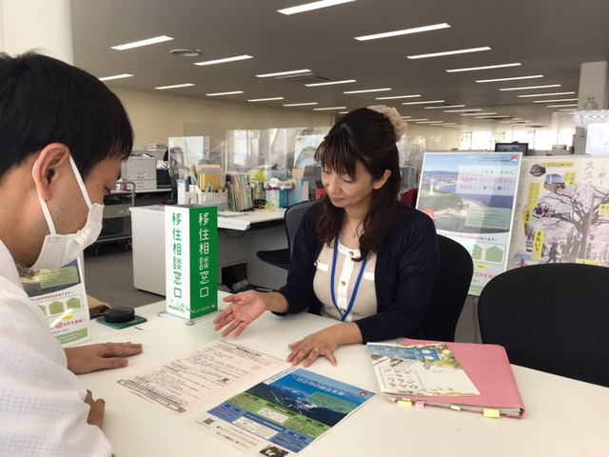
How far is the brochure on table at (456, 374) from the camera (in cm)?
102.8
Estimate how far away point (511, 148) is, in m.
4.881
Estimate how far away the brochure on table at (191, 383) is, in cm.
103.4
